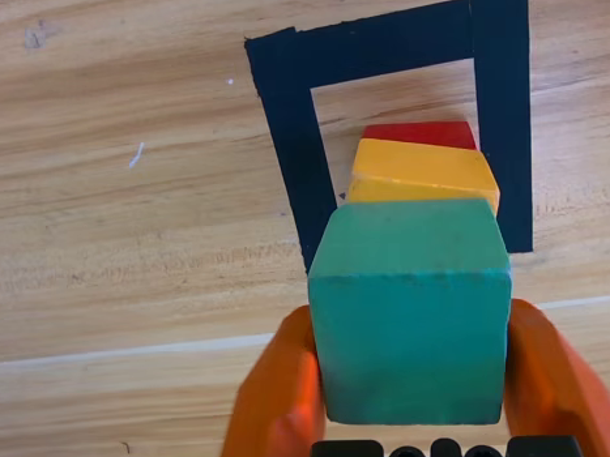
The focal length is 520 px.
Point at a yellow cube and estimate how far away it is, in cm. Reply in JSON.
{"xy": [393, 171], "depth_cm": 14.5}
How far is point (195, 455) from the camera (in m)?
0.307
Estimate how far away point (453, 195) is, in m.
0.138
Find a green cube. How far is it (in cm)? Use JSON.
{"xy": [410, 276], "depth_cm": 10.0}
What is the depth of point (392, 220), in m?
0.121
